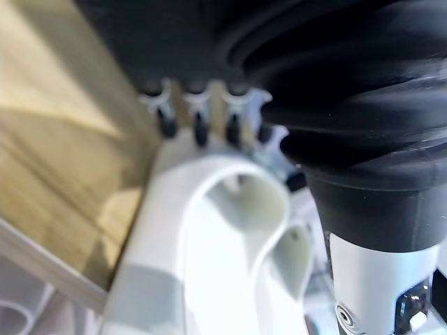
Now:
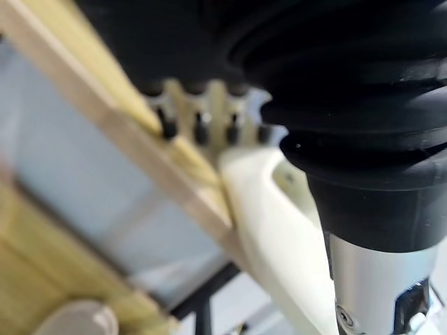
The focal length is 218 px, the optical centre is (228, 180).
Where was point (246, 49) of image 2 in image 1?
on the gripper
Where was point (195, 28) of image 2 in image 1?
on the gripper
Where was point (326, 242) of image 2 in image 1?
on the gripper
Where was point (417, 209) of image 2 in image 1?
on the gripper
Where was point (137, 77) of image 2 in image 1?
on the gripper
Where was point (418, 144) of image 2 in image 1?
on the gripper
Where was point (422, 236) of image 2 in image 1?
on the gripper
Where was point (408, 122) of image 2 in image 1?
on the gripper
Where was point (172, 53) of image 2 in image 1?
on the gripper
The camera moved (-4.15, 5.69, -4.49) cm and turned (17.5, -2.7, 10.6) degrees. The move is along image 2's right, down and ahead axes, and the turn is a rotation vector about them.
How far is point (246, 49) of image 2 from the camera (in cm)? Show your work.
In image 1: it moves with the camera, so can't triangulate
Depth ≈ 6.7 cm
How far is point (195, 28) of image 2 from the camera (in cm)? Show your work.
In image 1: it moves with the camera, so can't triangulate
Depth ≈ 6.6 cm
